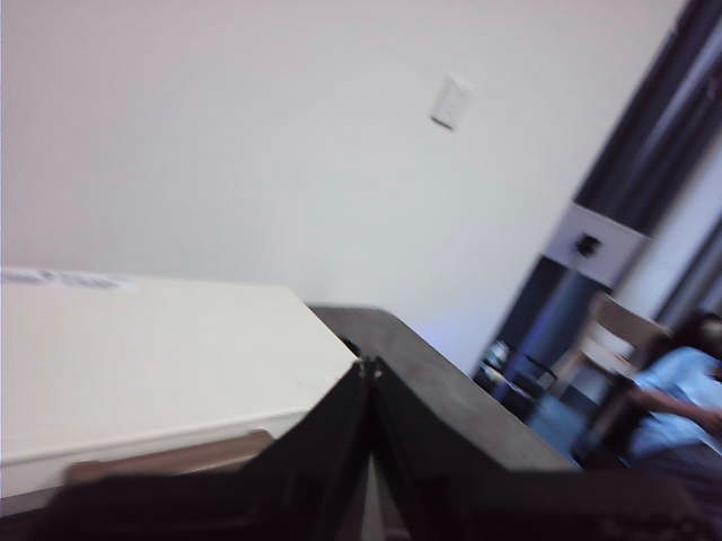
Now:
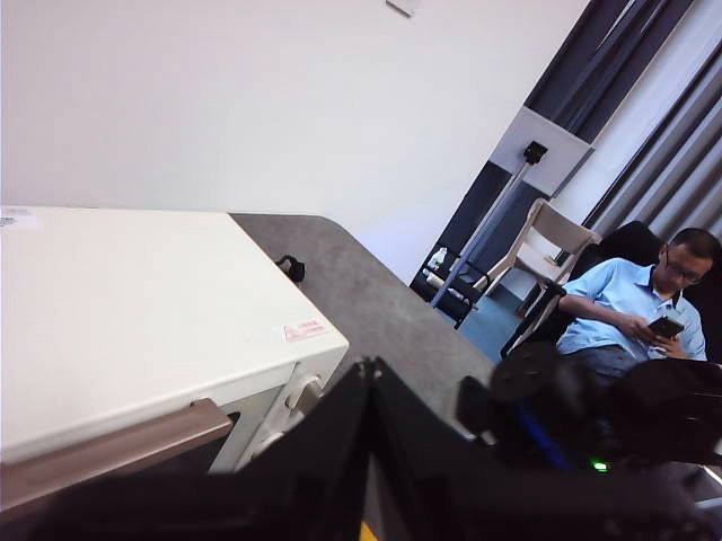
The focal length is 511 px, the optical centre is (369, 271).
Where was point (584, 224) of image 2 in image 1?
[652, 318]
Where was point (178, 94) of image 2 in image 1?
[251, 196]
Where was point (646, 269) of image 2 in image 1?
[719, 360]
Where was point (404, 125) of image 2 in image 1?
[452, 219]
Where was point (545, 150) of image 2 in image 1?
[600, 243]
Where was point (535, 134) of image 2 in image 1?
[584, 226]
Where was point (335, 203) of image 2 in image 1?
[389, 292]
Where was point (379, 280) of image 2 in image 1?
[433, 364]
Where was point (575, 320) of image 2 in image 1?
[649, 414]
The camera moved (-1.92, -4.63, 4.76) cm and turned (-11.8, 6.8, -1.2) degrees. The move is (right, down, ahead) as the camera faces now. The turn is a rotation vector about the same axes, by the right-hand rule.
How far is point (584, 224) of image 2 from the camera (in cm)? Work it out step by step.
In image 1: (652, 318)
Lens distortion: small
Corrected for the turn = (652, 318) rotated by (11.8, -6.8, 1.2) degrees = (578, 218)
Parallax in x = 578 - 584 = -6 px, too small to triangulate
Estimated depth ≈ 275.3 cm
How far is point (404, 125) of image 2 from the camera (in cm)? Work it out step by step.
In image 1: (452, 219)
Lens distortion: small
Corrected for the turn = (452, 219) rotated by (11.8, -6.8, 1.2) degrees = (395, 111)
Parallax in y = 111 - 125 = -14 px
Pixels from centre = 111 - 271 = -160 px
Depth = (focal length × move down - pixels from centre × move ahead) / parallax = (511 × (-4.63) - (-160) × 4.76) / (-14) = (-2365.93 - (-761.6)) / (-14) = -1604.33 / (-14) = 114.6 cm
